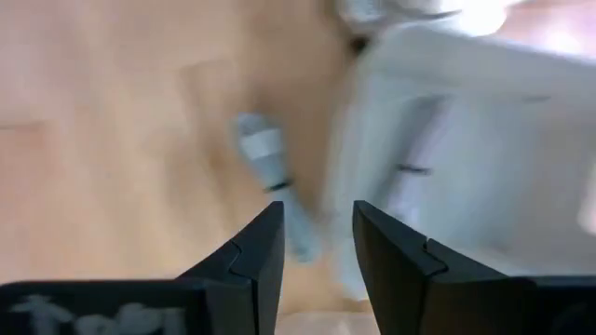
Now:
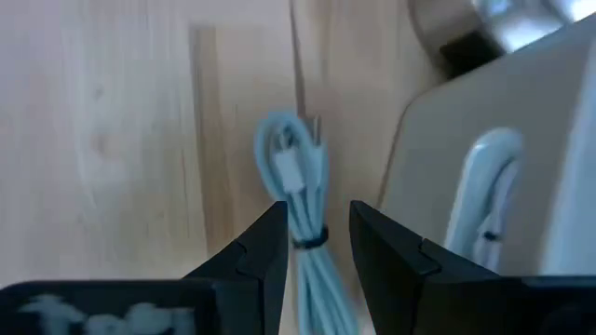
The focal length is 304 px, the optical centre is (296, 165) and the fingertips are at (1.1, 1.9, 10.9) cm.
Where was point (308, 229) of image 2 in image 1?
[271, 181]
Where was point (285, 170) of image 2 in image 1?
[252, 147]
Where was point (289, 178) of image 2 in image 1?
[256, 151]
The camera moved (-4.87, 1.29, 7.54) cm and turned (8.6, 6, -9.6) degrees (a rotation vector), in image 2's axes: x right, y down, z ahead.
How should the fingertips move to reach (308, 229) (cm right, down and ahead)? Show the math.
Same point in image 1: (271, 181)
Lens distortion: small
With the camera's turn undone = (271, 181) rotated by (-8.6, -6, 9.6) degrees = (232, 221)
Shift in x = 232 − 308 = -76 px
Pixels from centre = 232 − 296 = -64 px
Depth = (focal length × move right − pixels from centre × move ahead) ÷ shift = (304 × (-4.87) − (-64) × 7.54) ÷ (-76) = (-1480.48 − (-482.56)) ÷ (-76) = -997.92 ÷ (-76) = 13.1 cm
Right of the camera = (x − centre x) × depth ÷ focal length = (308 − 296) × 13.1 ÷ 304 = 0.5 cm
Down from the camera = (y − centre y) × depth ÷ focal length = (229 − 165) × 13.1 ÷ 304 = 2.8 cm
From the fingertips = (right, down, depth) − fingertips = (0.5, 2.8, 13.1) − (1.1, 1.9, 10.9) = (-0.6, 0.9, 2.2) cm
Between the fingers? no
